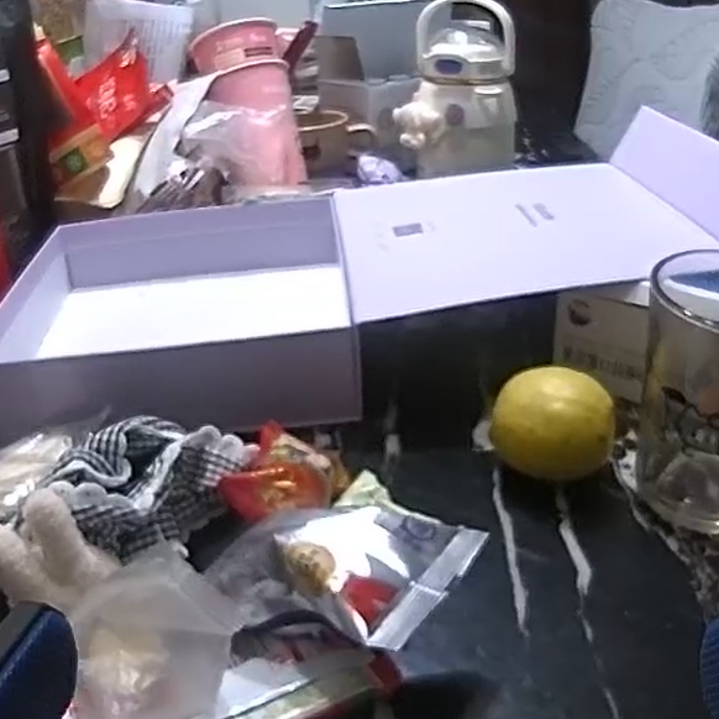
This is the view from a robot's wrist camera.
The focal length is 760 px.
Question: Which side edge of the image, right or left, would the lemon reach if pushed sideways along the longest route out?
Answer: left

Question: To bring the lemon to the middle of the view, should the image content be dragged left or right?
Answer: left

